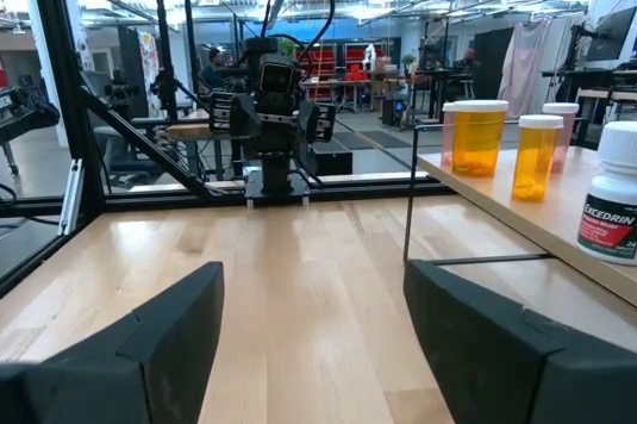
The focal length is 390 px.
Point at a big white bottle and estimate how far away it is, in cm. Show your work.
Location: (624, 204)
Edges: (622, 122), (622, 263)
Size in pixels = 263 - 122 = 141 px
True size ≈ 6.9 cm
Distance = focal length × true size / size in pixels = 390 × 6.9 / 141 = 19.1 cm
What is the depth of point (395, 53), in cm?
499.9
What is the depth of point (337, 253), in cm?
54.8
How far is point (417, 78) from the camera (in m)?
4.998
